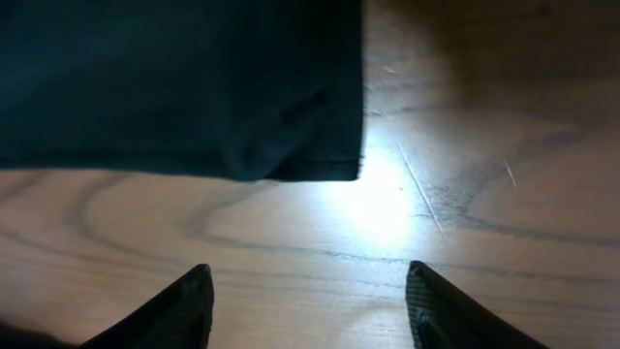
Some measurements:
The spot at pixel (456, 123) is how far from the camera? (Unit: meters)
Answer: Around 0.119 meters
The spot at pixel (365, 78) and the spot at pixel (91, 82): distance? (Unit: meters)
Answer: Around 0.132 meters
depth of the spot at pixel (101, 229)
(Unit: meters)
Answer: Around 0.213 meters
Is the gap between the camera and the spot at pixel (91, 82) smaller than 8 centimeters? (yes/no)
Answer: No
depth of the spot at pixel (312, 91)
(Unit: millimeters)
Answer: Around 127 millimeters
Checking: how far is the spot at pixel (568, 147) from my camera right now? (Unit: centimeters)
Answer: Around 11.3 centimeters
